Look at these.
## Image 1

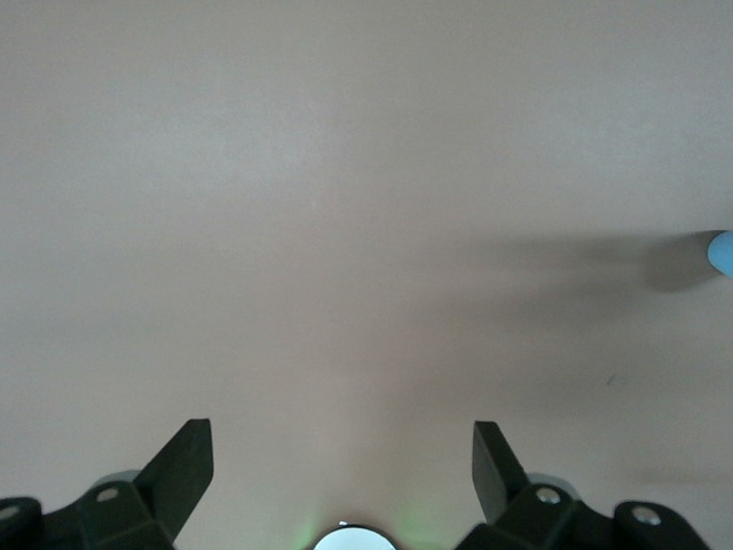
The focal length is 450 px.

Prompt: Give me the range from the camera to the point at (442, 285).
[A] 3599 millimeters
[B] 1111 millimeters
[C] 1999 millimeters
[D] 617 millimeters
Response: [D]

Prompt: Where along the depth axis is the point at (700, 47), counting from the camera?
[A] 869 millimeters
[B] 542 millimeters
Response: [B]

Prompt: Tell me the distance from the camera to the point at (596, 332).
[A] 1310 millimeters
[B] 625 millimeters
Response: [B]

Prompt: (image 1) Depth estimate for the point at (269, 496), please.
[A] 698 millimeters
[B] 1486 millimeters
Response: [A]

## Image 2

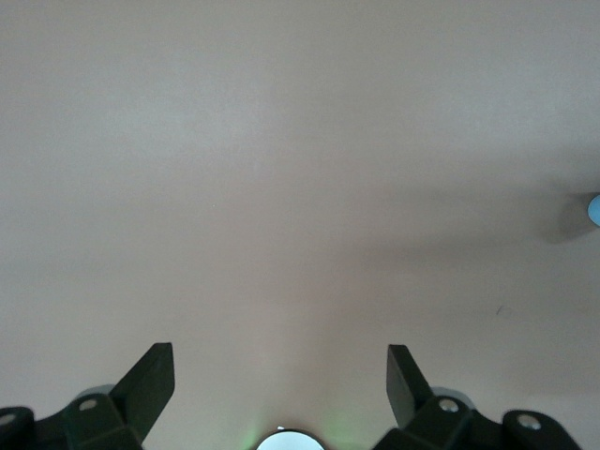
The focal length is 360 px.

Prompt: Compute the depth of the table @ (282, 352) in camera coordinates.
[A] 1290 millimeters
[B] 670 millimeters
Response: [B]

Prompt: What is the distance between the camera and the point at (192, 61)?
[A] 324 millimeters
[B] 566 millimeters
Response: [B]

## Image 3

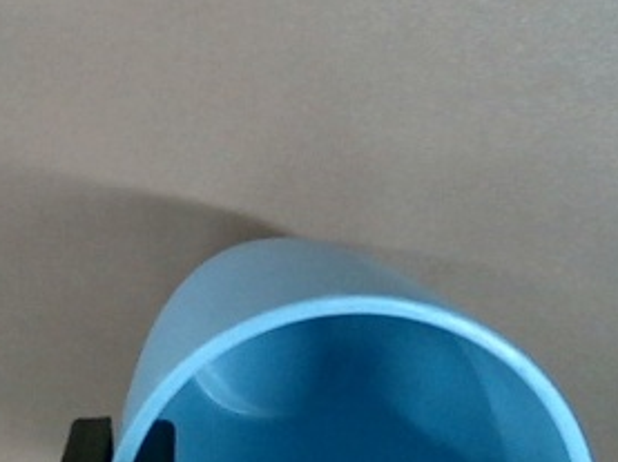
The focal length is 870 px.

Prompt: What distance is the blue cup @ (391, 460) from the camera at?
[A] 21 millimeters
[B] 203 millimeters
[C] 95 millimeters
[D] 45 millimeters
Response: [B]

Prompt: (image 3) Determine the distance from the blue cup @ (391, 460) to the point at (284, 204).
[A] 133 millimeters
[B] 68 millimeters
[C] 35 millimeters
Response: [B]

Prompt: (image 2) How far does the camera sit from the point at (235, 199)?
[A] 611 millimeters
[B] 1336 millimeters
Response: [A]

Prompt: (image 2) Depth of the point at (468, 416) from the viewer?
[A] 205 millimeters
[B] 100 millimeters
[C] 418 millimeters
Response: [B]

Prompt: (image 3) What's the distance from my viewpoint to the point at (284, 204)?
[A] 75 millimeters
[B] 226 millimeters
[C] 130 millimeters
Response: [B]

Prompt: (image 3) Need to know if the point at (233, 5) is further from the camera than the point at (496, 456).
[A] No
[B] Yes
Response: [B]

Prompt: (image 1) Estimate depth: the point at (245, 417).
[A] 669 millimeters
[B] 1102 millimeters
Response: [A]

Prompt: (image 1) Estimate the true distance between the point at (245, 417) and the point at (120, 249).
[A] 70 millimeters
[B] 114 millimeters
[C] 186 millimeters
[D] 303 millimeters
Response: [D]

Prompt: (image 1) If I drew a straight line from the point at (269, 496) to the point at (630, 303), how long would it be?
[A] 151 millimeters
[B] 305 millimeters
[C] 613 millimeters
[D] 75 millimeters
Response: [C]

